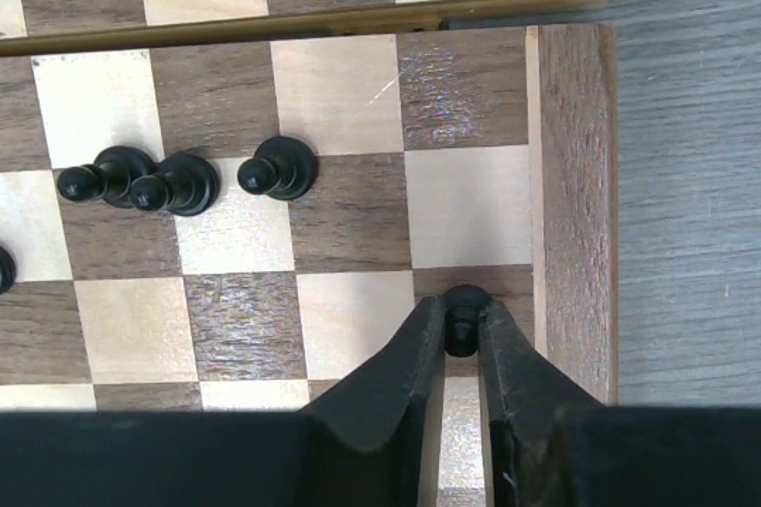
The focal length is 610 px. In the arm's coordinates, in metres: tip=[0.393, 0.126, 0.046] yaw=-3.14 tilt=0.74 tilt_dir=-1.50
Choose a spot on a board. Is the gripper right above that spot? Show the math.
Board: at (218, 309)
Going straight down, the gripper lands at: (461, 306)
Error right in the image ≈ -0.065 m
Error up in the image ≈ -0.002 m
Image right, in the arm's axes = (cos(yaw), sin(yaw)) = (cos(-3.14), sin(-3.14)) = (-1.000, -0.002)
Image up, in the arm's axes = (-sin(yaw), cos(yaw)) = (0.002, -1.000)
Move = error right × image right + error up × image up = -0.065 × (-1.000, -0.002) + (-0.002) × (0.002, -1.000) = (0.065, 0.002) m
Target = tip + move = (0.393, 0.126) + (0.065, 0.002) = (0.458, 0.128) m
Length of the move = √(0.065² + 0.002²) = 0.065 m
Lined up (within 0.02 m)? 0.065 ≥ 0.02, so no
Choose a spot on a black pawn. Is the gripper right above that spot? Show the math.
Black pawn: at (277, 175)
Going straight down, the gripper lands at: (461, 306)
Error right in the image ≈ -0.041 m
Error up in the image ≈ 0.034 m
Image right, in the arm's axes = (cos(yaw), sin(yaw)) = (cos(-3.14), sin(-3.14)) = (-1.000, -0.002)
Image up, in the arm's axes = (-sin(yaw), cos(yaw)) = (0.002, -1.000)
Move = error right × image right + error up × image up = -0.041 × (-1.000, -0.002) + 0.034 × (0.002, -1.000) = (0.041, -0.034) m
Target = tip + move = (0.393, 0.126) + (0.041, -0.034) = (0.434, 0.092) m
Length of the move = √(0.041² + (-0.034)²) = 0.053 m
Lined up (within 0.02 m)? 0.053 ≥ 0.02, so no
